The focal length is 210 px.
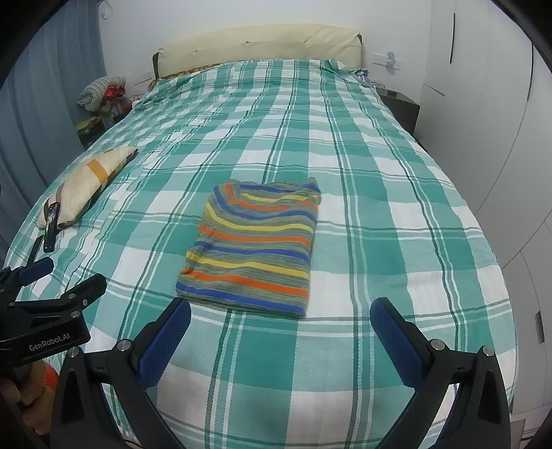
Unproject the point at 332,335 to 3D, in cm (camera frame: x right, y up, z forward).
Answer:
(6.9, -12.6, 24.9)

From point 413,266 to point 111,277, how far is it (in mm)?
548

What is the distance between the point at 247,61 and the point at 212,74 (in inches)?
10.57

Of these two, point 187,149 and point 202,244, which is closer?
point 202,244

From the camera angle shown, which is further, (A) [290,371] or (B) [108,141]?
(B) [108,141]

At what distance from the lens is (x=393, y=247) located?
331mm

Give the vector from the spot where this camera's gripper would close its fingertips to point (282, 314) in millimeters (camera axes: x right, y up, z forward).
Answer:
(4, -64, 139)

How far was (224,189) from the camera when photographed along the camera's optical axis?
409 millimetres

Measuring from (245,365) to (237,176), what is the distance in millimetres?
384

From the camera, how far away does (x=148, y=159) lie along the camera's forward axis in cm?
57.5

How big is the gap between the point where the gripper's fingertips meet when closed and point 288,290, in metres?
0.150

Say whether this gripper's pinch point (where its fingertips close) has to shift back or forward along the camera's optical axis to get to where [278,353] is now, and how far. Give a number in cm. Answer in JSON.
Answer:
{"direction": "forward", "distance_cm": 10.8}

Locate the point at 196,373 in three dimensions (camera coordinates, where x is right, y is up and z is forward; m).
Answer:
(-0.106, -0.174, 0.219)

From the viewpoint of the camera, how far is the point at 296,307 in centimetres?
26.3

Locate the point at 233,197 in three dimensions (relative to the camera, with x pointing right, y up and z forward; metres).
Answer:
(-0.087, 0.077, 0.401)

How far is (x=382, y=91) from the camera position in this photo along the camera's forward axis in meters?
1.240

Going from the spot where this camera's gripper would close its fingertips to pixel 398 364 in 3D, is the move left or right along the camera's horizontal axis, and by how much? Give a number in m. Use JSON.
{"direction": "right", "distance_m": 0.051}

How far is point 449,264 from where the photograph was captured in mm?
293

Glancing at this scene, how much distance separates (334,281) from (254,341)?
14.1cm

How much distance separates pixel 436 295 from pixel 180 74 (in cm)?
195.0

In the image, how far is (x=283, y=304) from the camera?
265 mm

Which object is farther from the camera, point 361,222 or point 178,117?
point 178,117

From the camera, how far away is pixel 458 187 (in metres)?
1.045

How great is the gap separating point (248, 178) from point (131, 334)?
15.17 inches

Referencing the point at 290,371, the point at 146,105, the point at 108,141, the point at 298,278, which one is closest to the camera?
the point at 290,371

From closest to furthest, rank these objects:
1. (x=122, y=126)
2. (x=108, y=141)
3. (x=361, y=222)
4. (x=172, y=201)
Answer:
(x=361, y=222) → (x=172, y=201) → (x=108, y=141) → (x=122, y=126)

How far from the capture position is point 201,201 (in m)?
0.423
